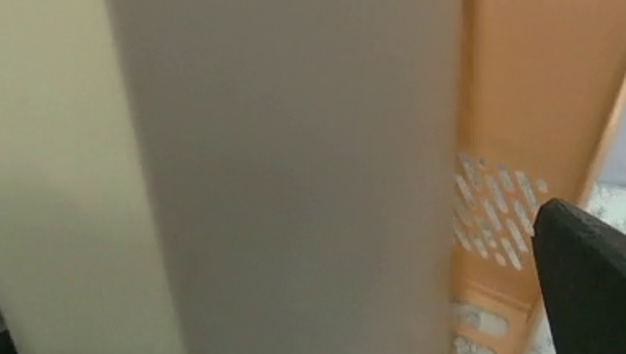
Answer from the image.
Query: Please identify which of point <597, 101> and point <66, 314> is nearest the camera.
Result: point <66, 314>
Query: Calculate the distance from point <597, 101> to point <483, 57>. Answer in millimetres. Leave out the unit.
Result: 53
Query: Answer this for the image: point <483, 57> closer to the camera than point <31, 292>? Answer yes or no.
Result: no
Query: Estimate the distance between the camera and point <83, 245>. Answer in millimetres. Leave out the unit.
Result: 69
Query: Say the depth of point <584, 103>. Answer in millimetres. Leave out the unit.
Result: 301
Query: Quick one: depth of point <553, 62> in millimetres? Leave out the unit.
Result: 294
